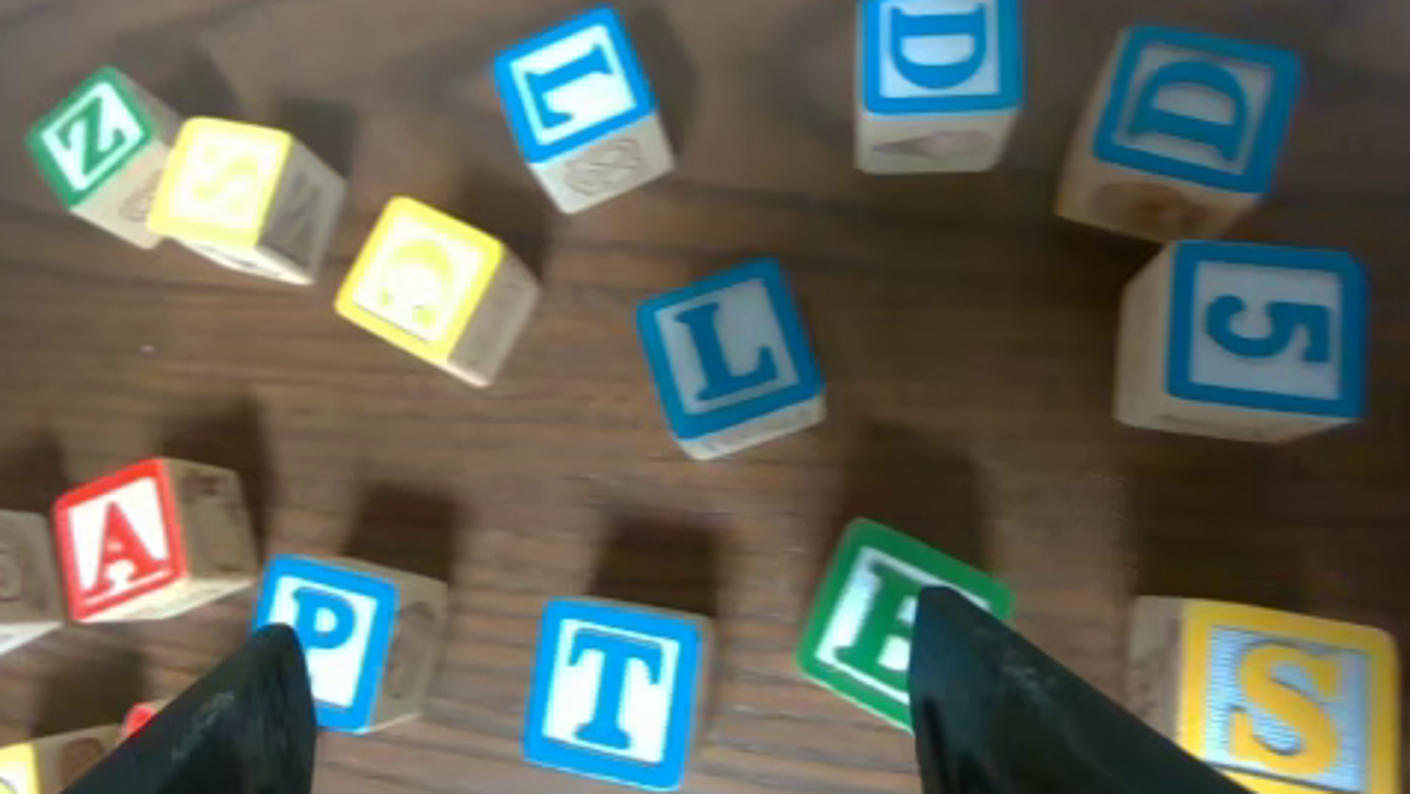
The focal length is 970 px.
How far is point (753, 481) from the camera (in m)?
0.211
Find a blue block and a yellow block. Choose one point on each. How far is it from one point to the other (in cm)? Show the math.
Blue block: pixel (620, 674), depth ≈ 17.9 cm
Yellow block: pixel (1290, 676), depth ≈ 15.4 cm
Difference across the image ≈ 10.8 cm
Depth difference = 17.9 − 15.4 = 2.5 cm
Distance = √(difference across the image² + depth difference²) = √(10.8² + 2.5²) = 11.1 cm
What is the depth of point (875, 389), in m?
0.210
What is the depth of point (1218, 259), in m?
0.171
